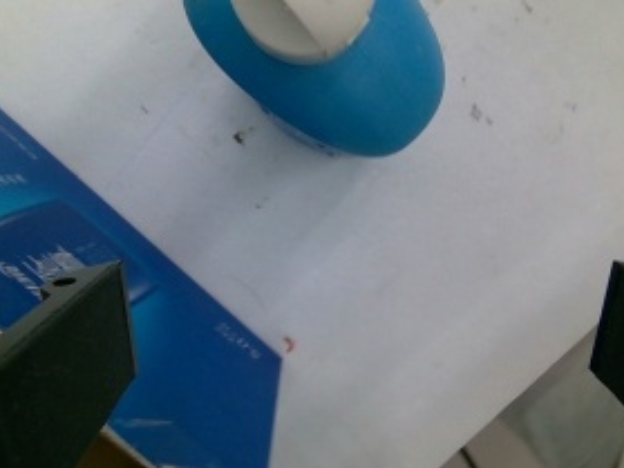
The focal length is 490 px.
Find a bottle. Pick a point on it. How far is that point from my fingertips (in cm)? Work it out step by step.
Where the fingertips would meet: pixel (361, 301), depth: about 11.4 cm
Bottle: pixel (327, 68), depth: about 12.1 cm
Ahead = object depth - fingertip depth = 12.1 - 11.4 = 0.7 cm
Right of the fingertips: about -0.8 cm
Down from the fingertips: about -5.7 cm
Distance = sqrt(ahead^2 + right^2 + down^2) = sqrt(0.7^2 + (-0.8)^2 + (-5.7)^2) = 5.8 cm
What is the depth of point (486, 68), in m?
0.287
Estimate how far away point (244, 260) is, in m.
0.309
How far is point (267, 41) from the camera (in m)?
0.109
